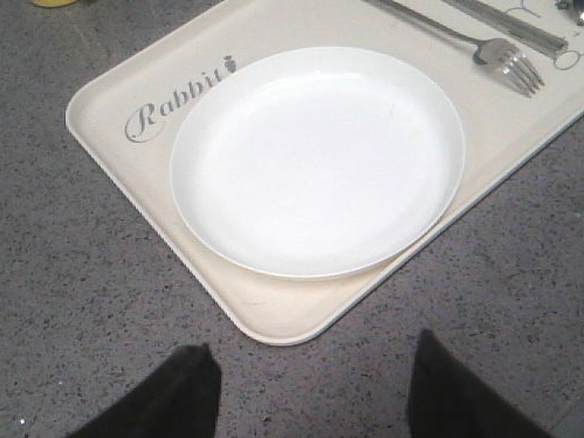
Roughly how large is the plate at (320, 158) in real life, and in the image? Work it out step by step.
Actual span ≈ 18.2 cm
Edge pixels: (170, 162), (464, 162)
Span in the image = 464 − 170 = 294 px
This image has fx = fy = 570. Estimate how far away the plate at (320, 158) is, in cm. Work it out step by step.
Depth = focal length × actual span ÷ span in the image = 570 × 18.2 ÷ 294 = 35.3 cm
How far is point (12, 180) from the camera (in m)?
0.402
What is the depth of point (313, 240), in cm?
34.3
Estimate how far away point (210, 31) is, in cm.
45.6
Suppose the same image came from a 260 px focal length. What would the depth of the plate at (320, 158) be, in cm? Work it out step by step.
Depth = focal length × actual span ÷ span in the image = 260 × 18.2 ÷ 294 = 16.1 cm
